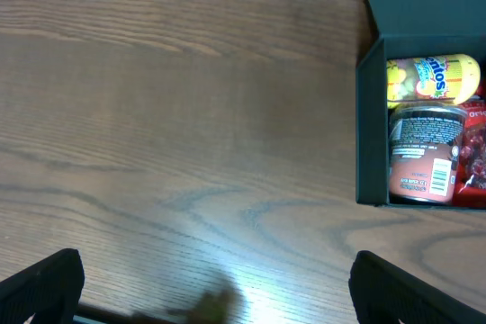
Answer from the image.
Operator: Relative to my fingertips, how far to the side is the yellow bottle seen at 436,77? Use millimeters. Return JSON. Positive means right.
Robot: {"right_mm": 246}
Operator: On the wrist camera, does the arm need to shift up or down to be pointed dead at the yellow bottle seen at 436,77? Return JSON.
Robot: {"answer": "up"}
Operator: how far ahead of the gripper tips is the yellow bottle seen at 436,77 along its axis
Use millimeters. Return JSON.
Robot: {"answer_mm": 256}
